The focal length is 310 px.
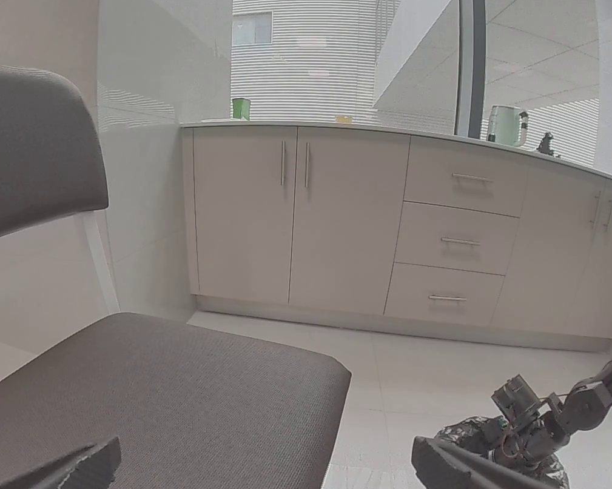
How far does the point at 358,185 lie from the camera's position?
108.2cm

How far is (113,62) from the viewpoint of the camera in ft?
2.111

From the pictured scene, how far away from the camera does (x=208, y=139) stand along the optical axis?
3.505 ft

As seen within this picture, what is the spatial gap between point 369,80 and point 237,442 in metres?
1.688

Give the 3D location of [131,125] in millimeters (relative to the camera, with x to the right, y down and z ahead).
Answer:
(-460, -338, 758)

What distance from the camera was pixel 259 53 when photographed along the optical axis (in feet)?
5.059

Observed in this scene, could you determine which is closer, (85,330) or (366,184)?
(85,330)

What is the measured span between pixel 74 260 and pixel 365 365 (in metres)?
0.994

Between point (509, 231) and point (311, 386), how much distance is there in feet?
3.553

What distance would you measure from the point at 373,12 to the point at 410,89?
461 mm

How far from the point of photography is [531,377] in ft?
3.397

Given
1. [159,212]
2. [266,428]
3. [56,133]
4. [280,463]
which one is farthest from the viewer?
[159,212]

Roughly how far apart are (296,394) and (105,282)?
33.9 centimetres

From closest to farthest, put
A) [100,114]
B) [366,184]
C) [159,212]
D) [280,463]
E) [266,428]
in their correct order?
[280,463] → [266,428] → [100,114] → [159,212] → [366,184]

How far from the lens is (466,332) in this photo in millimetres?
1240

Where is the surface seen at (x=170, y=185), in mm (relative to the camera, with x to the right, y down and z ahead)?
(-458, -212, 1018)

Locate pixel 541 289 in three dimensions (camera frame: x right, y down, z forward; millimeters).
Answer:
(948, 148, 1106)

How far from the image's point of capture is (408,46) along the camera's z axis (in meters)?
1.397

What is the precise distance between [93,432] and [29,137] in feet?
1.115

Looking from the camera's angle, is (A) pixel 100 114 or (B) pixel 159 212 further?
(B) pixel 159 212

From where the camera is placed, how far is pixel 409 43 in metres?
1.396

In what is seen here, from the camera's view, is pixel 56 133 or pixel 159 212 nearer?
pixel 56 133

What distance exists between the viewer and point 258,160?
1082 mm
